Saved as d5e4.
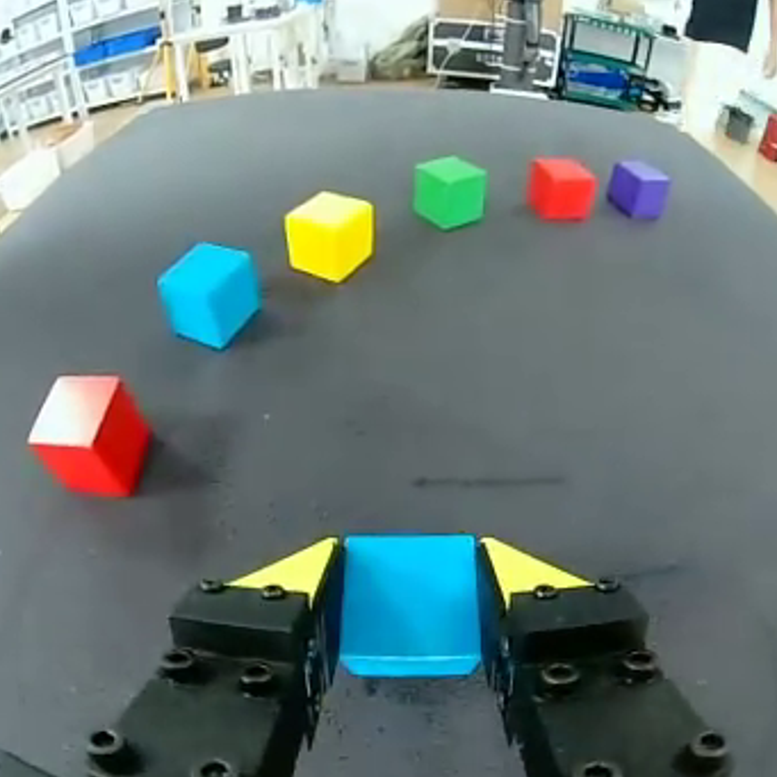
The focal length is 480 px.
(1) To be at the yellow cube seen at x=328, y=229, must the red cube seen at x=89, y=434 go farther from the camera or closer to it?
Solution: farther
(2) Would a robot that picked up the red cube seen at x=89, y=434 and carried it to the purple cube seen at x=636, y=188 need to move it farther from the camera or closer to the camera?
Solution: farther
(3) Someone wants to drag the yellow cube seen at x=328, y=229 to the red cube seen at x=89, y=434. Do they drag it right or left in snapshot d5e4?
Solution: left
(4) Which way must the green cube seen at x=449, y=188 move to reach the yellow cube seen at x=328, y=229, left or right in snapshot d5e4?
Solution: left
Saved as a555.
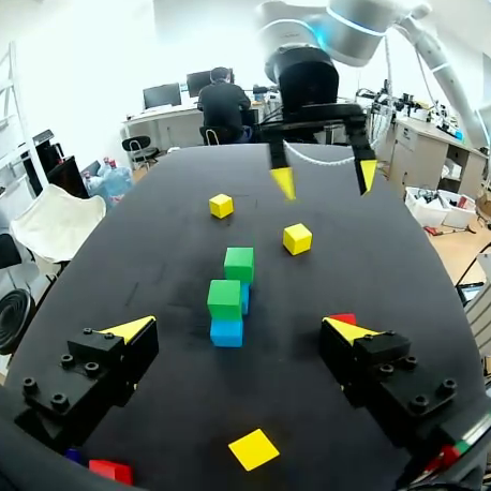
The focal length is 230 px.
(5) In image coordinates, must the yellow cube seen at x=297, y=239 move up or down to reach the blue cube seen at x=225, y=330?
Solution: down
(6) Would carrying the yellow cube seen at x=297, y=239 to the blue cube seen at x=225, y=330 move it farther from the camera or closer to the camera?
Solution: closer
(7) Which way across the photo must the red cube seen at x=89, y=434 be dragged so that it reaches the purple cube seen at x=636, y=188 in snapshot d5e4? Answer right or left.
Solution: right
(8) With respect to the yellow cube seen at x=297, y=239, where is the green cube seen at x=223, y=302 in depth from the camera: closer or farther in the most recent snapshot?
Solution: closer
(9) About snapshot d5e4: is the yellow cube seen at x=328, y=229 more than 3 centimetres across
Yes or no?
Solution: yes
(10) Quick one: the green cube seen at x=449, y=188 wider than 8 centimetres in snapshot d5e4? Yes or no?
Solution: no
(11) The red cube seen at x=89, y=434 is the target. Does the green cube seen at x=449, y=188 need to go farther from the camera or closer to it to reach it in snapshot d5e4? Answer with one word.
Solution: closer
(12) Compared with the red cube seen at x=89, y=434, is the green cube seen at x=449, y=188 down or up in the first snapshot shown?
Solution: up
